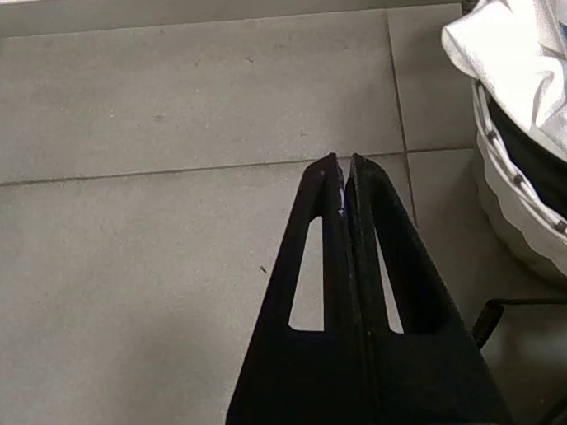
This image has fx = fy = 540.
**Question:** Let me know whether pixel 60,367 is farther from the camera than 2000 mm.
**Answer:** No.

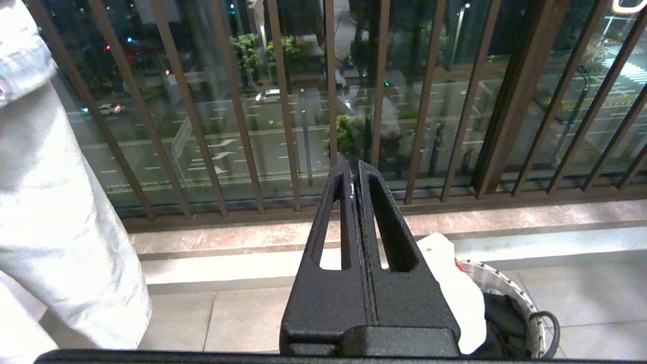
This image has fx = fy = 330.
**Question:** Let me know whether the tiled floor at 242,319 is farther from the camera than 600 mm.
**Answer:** Yes.

